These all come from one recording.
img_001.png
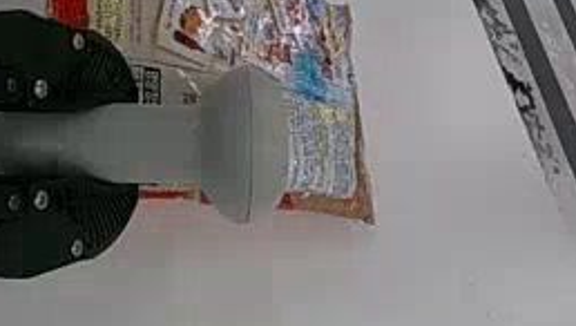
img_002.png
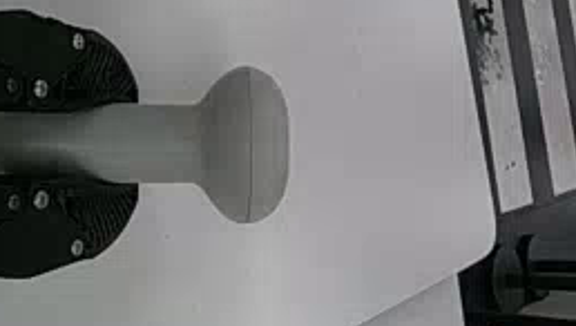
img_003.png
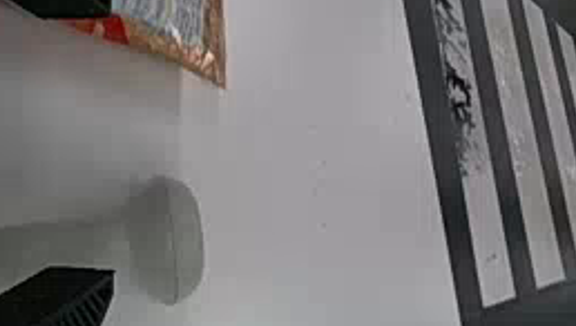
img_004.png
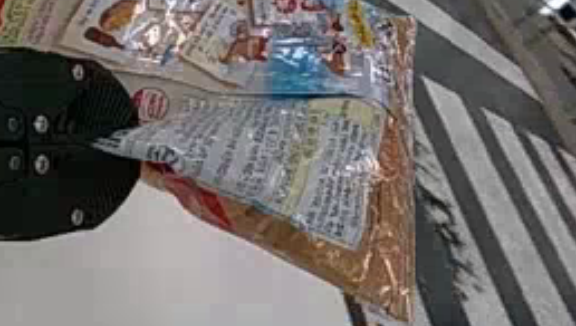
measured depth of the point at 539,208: 3744 mm
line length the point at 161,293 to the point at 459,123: 3391 mm
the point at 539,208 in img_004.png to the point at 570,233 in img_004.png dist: 487 mm
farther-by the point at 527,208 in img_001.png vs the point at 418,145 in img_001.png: 80 mm
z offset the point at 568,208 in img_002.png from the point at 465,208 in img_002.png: 2422 mm
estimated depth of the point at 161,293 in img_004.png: 407 mm
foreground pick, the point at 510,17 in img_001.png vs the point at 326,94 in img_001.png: the point at 326,94 in img_001.png
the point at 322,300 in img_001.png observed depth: 320 mm
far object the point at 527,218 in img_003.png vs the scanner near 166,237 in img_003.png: the point at 527,218 in img_003.png
